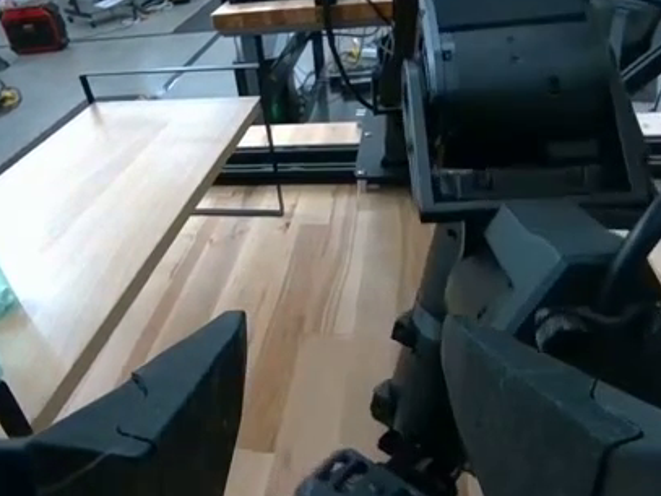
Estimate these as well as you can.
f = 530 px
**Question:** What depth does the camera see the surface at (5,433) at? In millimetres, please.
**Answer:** approx. 225 millimetres

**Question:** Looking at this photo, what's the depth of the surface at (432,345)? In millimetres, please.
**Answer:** approx. 219 millimetres

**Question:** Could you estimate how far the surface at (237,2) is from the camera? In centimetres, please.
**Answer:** approx. 160.5 centimetres

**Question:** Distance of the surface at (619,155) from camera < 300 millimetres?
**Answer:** yes

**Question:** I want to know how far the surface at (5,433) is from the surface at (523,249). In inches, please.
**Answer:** approx. 8.9 inches

